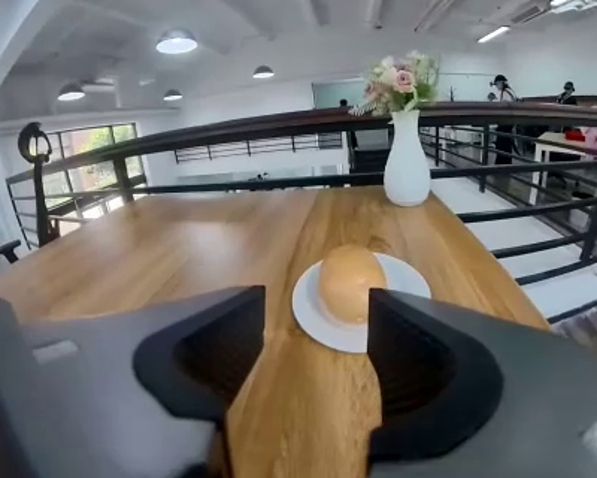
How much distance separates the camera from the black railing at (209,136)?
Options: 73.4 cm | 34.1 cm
73.4 cm
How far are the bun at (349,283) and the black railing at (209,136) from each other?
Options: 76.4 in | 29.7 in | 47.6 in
29.7 in
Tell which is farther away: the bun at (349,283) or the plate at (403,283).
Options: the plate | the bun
the plate
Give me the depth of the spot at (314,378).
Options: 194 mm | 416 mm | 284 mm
194 mm
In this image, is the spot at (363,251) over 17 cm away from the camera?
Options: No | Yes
Yes
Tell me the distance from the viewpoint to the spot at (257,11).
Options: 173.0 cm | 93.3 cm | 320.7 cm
320.7 cm
